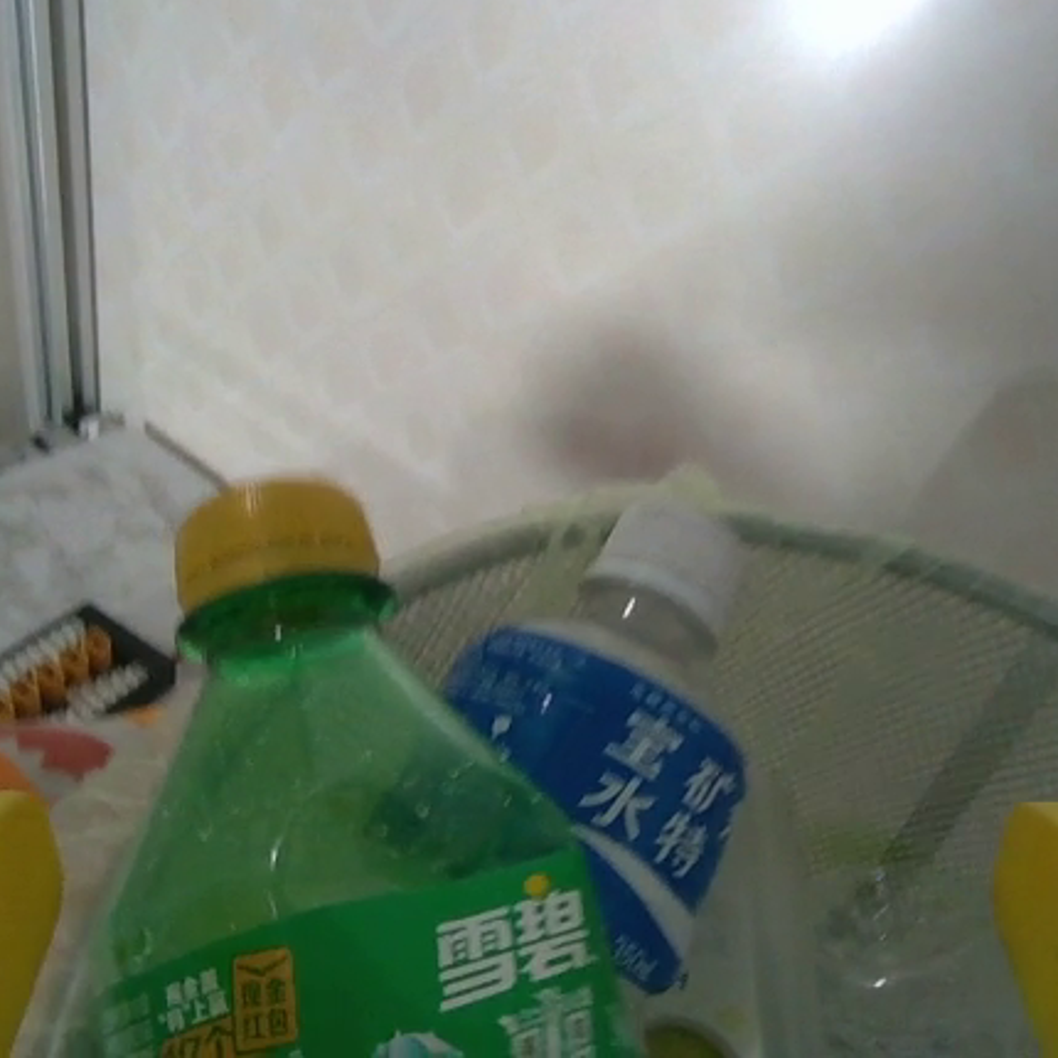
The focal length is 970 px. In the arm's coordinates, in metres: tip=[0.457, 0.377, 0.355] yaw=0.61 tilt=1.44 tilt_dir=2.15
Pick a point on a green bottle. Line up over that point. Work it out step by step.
Green bottle: at (353, 862)
Spot straight below the gripper: (492, 952)
Offset right in the image ≈ -0.016 m
Offset up in the image ≈ 0.009 m
Image right, in the arm's axes = (cos(yaw), sin(yaw)) = (cos(0.61), sin(0.61)) = (0.820, 0.573)
Image up, in the arm's axes = (-sin(yaw), cos(yaw)) = (-0.573, 0.820)
Move = offset right × image right + offset up × image up = -0.016 × (0.820, 0.573) + 0.009 × (-0.573, 0.820) = (-0.018, -0.002) m
Target = tip + move = (0.457, 0.377) + (-0.018, -0.002) = (0.439, 0.375) m
Length of the move = √((-0.018)² + (-0.002)²) = 0.018 m
Lined up before the move (within 0.02 m)? 0.018 < 0.02, so yes
